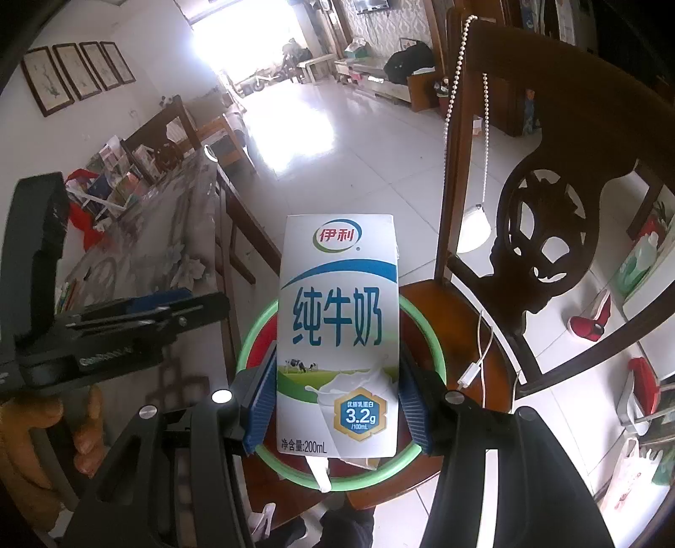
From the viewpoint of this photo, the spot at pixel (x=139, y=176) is 1.241 m away.
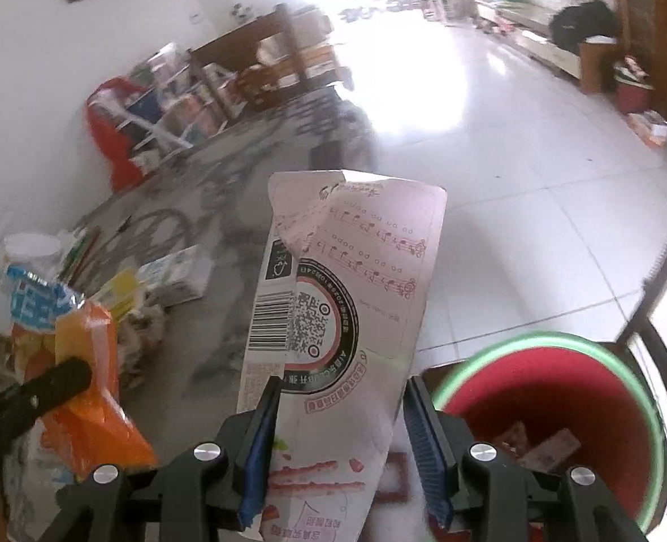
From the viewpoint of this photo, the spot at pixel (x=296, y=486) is 0.086 m away.
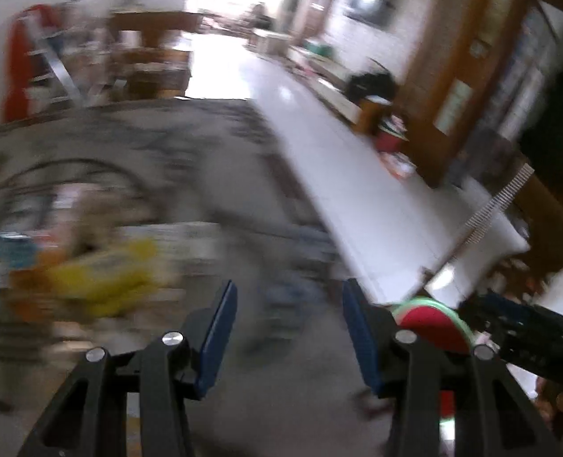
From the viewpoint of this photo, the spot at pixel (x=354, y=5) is 2.402 m away.
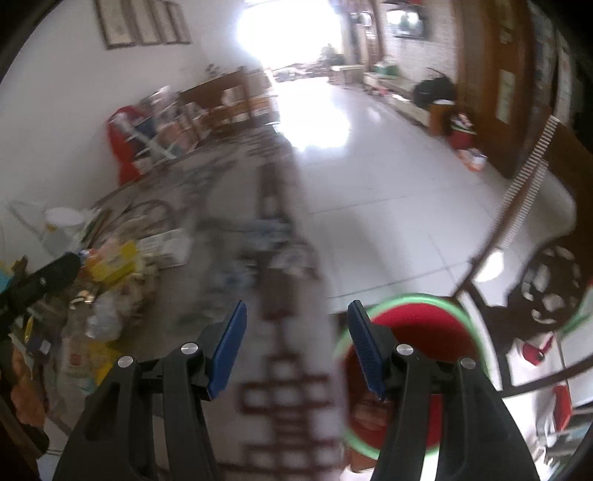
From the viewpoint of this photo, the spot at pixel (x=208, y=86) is 0.906 m away.
